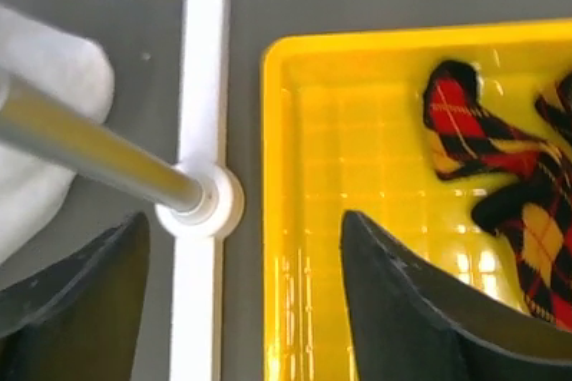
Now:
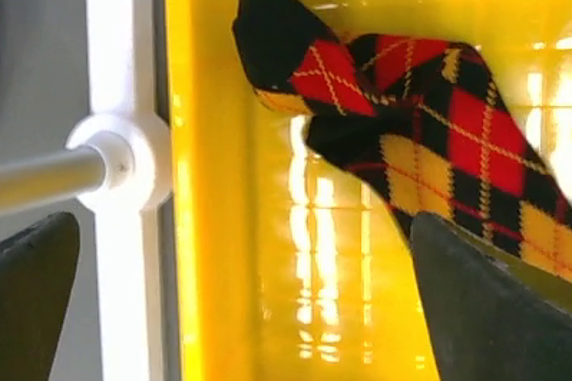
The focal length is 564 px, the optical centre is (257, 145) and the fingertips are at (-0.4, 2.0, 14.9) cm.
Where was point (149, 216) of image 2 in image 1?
[218, 243]
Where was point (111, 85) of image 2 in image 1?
[198, 142]
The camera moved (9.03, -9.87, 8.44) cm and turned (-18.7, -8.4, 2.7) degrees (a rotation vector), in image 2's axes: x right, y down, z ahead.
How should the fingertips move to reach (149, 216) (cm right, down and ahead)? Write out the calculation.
Match in image 1: (218, 243)
Lens distortion: small
Corrected for the turn = (218, 243) rotated by (18.7, 8.4, -2.7) degrees = (302, 57)
Shift in y = 57 - 216 = -159 px
Pixels from centre = 57 - 145 = -88 px
Depth = (focal length * move down - pixels from centre * move ahead) / shift = (564 * (-9.87) - (-88) * 8.44) / (-159) = (-5566.68 - (-742.72)) / (-159) = -4823.96 / (-159) = 30.3 cm
Right of the camera = (x - centre x) * depth / focal length = (149 - 257) * 30.3 / 564 = -5.8 cm
Down from the camera = (y - centre y) * depth / focal length = (216 - 145) * 30.3 / 564 = 3.8 cm
Offset = (right, down, depth) - fingertips = (-5.8, 3.8, 30.3) - (-0.4, 2.0, 14.9) = (-5.4, 1.8, 15.4) cm
Between the fingers? no
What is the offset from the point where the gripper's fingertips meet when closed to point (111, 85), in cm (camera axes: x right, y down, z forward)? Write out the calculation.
Match in image 1: (198, 142)
Lens distortion: small
Corrected for the turn = (198, 142) rotated by (18.7, 8.4, -2.7) degrees = (276, -48)
Shift in x = 276 - 111 = 165 px
Pixels from centre = 276 - 257 = 19 px
Depth = (focal length * move right - pixels from centre * move ahead) / shift = (564 * 9.03 - 19 * 8.44) / 165 = (5092.92 - 160.36) / 165 = 4932.56 / 165 = 29.9 cm
Right of the camera = (x - centre x) * depth / focal length = (111 - 257) * 29.9 / 564 = -7.7 cm
Down from the camera = (y - centre y) * depth / focal length = (85 - 145) * 29.9 / 564 = -3.2 cm
Offset = (right, down, depth) - fingertips = (-7.7, -3.2, 29.9) - (-0.4, 2.0, 14.9) = (-7.3, -5.2, 15.0) cm
Between the fingers? no
